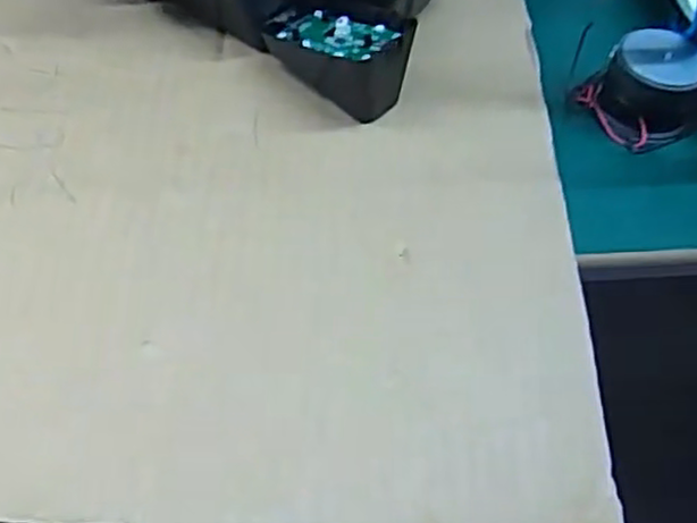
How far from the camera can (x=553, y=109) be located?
1.285 feet

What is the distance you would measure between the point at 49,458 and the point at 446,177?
20.1cm

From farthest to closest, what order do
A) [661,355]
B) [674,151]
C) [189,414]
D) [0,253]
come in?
1. [661,355]
2. [674,151]
3. [0,253]
4. [189,414]

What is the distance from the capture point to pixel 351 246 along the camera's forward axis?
331mm

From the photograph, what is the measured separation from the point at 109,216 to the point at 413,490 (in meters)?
0.169

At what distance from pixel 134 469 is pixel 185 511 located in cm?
2.3

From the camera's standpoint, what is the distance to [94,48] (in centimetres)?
38.5

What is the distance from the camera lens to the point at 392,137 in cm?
36.3

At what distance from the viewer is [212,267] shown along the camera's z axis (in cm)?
31.9

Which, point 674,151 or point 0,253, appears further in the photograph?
point 674,151

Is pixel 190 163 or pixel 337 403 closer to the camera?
pixel 337 403

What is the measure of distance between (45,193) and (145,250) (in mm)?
53

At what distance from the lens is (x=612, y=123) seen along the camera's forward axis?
385mm

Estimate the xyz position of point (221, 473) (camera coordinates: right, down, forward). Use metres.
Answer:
(-0.043, 0.073, 0.268)

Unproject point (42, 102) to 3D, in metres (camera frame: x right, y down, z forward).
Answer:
(-0.141, -0.073, 0.359)

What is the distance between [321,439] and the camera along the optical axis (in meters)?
0.279

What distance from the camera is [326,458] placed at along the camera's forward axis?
0.275 meters

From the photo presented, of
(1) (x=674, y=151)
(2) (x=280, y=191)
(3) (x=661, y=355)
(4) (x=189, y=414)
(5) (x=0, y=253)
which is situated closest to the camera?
(4) (x=189, y=414)

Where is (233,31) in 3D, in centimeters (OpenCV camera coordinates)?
(-5.9, -11.8, 40.0)

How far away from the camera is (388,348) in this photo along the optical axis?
305 mm

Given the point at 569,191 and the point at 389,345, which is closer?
the point at 389,345

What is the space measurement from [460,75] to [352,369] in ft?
0.562

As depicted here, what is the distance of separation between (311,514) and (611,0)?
0.338m
